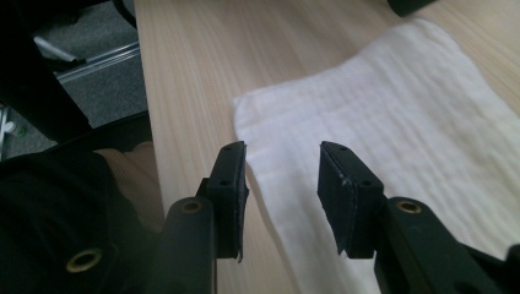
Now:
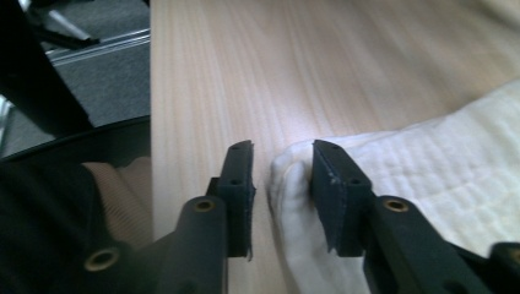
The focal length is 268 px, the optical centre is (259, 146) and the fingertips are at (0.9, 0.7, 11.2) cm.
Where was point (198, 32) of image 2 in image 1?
[175, 33]
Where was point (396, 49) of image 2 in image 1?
[321, 30]
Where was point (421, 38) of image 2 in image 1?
[338, 19]
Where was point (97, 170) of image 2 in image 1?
[107, 155]
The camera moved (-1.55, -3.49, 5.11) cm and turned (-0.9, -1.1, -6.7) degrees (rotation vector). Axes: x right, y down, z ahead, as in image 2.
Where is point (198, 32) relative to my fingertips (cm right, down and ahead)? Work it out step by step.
Same point in image 1: (175, 33)
Lens distortion: small, but the shift is too small to rely on once the turn is undone
Depth ≈ 16.5 cm
Right of the camera = (x − centre x) × depth / focal length = (198 − 259) × 16.5 / 268 = -3.8 cm
Down from the camera = (y − centre y) × depth / focal length = (32 − 146) × 16.5 / 268 = -7.0 cm
From the fingertips = (right, down, depth) − fingertips = (-3.8, -7.0, 16.5) − (0.9, 0.7, 11.2) = (-4.7, -7.7, 5.3) cm
Would the fingertips close on that exact spot? no
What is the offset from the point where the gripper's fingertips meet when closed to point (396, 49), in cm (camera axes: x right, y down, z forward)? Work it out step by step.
Same point in image 1: (321, 30)
Lens distortion: small
With the camera's turn undone = (321, 30) rotated by (0.9, 1.1, 6.7) degrees = (340, 33)
Disparity in x = 340 − 396 = -56 px
Pixels from centre = 340 − 259 = 81 px
Depth = (focal length × move right − pixels from centre × move ahead) / disparity = (268 × (-1.55) − 81 × 5.11) / (-56) = (-415.4 − 413.91) / (-56) = -829.31 / (-56) = 14.8 cm
Right of the camera = (x − centre x) × depth / focal length = (396 − 259) × 14.8 / 268 = 7.6 cm
Down from the camera = (y − centre y) × depth / focal length = (49 − 146) × 14.8 / 268 = -5.4 cm
From the fingertips = (right, down, depth) − fingertips = (7.6, -5.4, 14.8) − (0.9, 0.7, 11.2) = (6.7, -6.1, 3.6) cm
Would the fingertips close on that exact spot? no
